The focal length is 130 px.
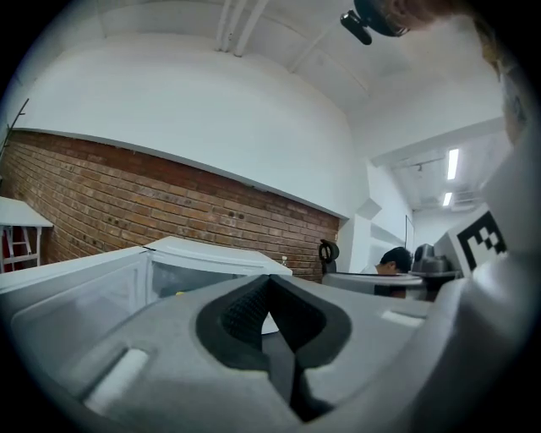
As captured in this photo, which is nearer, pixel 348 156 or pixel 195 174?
pixel 195 174

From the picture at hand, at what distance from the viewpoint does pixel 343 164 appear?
1.250 meters

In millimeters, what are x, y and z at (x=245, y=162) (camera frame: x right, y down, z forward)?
(-157, -325, 755)

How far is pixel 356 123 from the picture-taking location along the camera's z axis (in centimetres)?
140.2

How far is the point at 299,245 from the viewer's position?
1054 millimetres

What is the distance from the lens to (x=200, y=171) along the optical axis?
2.442ft

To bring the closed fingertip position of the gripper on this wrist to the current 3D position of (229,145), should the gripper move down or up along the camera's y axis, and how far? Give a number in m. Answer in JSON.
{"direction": "up", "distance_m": 0.480}

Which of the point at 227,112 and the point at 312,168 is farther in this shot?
the point at 312,168

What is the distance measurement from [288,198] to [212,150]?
2.051 ft

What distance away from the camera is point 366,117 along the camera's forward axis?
1.279 m

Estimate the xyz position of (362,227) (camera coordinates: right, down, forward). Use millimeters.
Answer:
(990, 134, 1207)

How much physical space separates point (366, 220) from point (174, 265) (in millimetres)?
1671

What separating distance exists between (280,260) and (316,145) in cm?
108.1

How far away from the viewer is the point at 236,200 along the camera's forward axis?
0.841 meters

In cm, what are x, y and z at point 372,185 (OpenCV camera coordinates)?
(107.1, -30.7, 112.1)

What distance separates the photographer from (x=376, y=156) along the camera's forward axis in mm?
1149

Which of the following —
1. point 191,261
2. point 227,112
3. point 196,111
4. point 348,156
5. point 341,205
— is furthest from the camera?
point 348,156

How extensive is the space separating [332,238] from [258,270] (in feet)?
3.675

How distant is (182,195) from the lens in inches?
27.18

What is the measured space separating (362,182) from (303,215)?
76.9 centimetres

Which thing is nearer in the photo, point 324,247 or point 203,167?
point 203,167

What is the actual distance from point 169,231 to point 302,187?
94.9cm

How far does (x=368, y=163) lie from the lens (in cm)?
114.4

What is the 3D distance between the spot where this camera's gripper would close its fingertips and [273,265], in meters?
0.332

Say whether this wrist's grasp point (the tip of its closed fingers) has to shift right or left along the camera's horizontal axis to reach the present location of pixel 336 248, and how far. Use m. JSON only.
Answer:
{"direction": "right", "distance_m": 0.434}

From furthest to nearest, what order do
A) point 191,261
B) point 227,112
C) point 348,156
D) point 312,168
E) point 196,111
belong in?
1. point 348,156
2. point 312,168
3. point 227,112
4. point 196,111
5. point 191,261

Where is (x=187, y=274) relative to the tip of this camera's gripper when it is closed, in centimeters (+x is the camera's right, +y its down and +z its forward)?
(-39.7, 22.6, 39.1)
